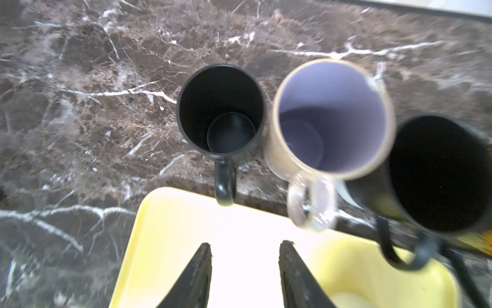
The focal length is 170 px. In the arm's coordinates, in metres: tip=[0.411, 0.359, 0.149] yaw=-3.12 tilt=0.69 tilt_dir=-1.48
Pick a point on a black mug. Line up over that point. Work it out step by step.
Black mug: at (221, 112)
Going straight down, the gripper lands at: (249, 218)
Gap right in the picture ≈ -0.037 m
Gap up in the picture ≈ 0.130 m
Picture right, in the arm's axes = (cos(yaw), sin(yaw)) = (cos(-3.12), sin(-3.12)) = (-1.000, -0.022)
Picture up, in the arm's axes = (-sin(yaw), cos(yaw)) = (0.022, -1.000)
Move = gap right × picture right + gap up × picture up = -0.037 × (-1.000, -0.022) + 0.130 × (0.022, -1.000) = (0.040, -0.129) m
Goal = tip + move = (0.411, 0.359) + (0.040, -0.129) = (0.451, 0.230) m
Length of the move = √(0.040² + (-0.129)²) = 0.135 m
Lined up before moving (within 0.02 m)? 0.135 ≥ 0.02, so no
